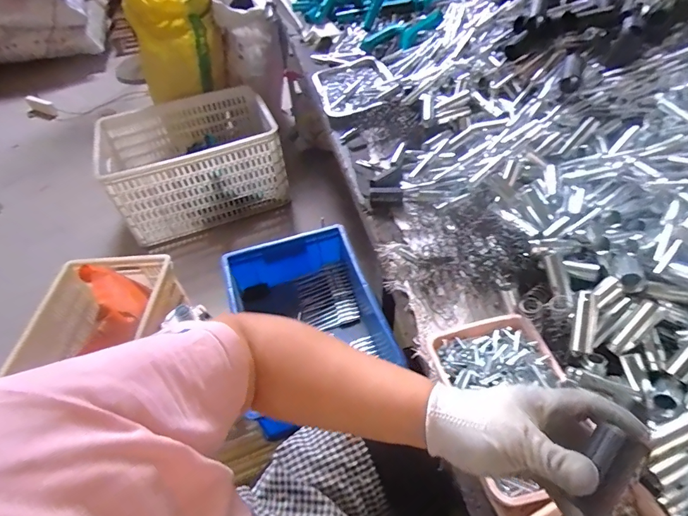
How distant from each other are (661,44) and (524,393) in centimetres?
67.4

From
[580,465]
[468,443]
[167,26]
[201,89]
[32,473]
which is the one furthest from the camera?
[201,89]

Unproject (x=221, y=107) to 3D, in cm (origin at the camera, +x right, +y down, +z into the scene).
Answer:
(-52.8, -65.1, 171.5)

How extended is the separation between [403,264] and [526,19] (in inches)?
20.19

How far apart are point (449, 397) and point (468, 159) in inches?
20.66

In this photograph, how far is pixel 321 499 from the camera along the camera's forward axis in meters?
0.53

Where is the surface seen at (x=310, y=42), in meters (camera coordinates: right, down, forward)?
(-0.107, -0.691, 1.275)

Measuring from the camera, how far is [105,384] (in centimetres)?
21.9

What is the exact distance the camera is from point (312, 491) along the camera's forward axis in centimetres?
53.4

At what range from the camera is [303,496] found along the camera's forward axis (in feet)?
1.74

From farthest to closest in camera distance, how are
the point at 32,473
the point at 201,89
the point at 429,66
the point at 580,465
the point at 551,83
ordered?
the point at 201,89 → the point at 429,66 → the point at 551,83 → the point at 580,465 → the point at 32,473

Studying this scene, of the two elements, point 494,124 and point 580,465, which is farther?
point 494,124

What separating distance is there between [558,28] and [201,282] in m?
1.32

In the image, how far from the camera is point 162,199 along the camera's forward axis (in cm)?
143.1

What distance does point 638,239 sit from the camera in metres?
0.47

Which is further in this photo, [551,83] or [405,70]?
[405,70]

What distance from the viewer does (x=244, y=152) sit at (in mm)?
1418

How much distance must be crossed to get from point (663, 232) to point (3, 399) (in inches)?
24.22

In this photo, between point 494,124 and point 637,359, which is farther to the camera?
point 494,124

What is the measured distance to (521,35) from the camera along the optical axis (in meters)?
0.74

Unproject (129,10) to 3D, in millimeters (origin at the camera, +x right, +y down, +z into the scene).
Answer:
(-775, -897, 1439)

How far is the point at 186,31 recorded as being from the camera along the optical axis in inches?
60.08

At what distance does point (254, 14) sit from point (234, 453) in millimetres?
1613
